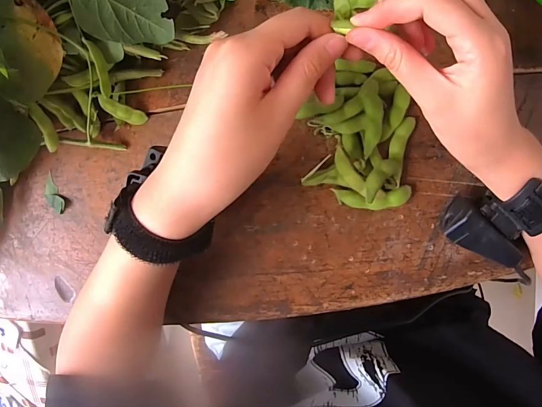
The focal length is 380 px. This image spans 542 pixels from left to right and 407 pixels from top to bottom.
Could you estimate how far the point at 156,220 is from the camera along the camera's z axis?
0.202 m

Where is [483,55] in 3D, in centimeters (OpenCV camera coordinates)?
(10.2, -7.0, 15.3)

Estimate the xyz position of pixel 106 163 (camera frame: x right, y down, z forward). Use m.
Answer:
(-0.141, -0.032, 0.306)

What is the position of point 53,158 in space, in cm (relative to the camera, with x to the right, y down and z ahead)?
(-20.1, -3.6, 31.0)

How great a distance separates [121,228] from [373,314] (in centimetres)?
29.0

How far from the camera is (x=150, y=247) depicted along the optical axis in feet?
0.665

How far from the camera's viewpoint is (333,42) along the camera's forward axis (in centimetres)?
19.0

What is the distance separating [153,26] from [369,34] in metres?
0.164

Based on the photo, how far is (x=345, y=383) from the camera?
28.8 cm

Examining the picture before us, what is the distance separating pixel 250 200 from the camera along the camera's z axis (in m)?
0.296

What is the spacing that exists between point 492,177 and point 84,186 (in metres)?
0.318

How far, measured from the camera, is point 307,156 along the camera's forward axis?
0.951 ft

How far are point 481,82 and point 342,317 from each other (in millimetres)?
305

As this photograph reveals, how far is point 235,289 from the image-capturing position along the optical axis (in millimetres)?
300

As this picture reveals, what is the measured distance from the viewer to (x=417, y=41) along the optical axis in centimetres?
19.4

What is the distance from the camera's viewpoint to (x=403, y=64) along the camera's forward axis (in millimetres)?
182
